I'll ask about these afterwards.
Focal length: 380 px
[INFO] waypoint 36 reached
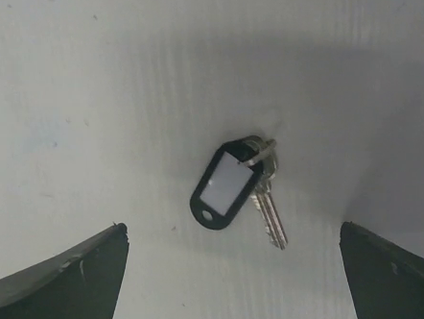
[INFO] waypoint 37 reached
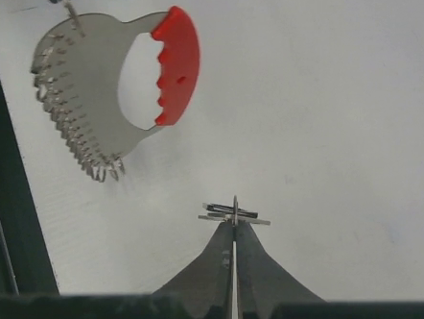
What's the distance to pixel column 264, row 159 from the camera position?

36.7 cm

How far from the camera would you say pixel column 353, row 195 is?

35.8 cm

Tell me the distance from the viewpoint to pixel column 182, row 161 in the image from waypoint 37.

36.2 cm

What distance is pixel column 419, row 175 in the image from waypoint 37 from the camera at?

36.9 cm

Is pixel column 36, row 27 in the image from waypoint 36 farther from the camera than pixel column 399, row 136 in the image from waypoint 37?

nope

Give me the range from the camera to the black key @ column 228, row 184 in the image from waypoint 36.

16.5 cm

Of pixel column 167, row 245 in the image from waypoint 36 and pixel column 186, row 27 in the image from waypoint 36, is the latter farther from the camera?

nope

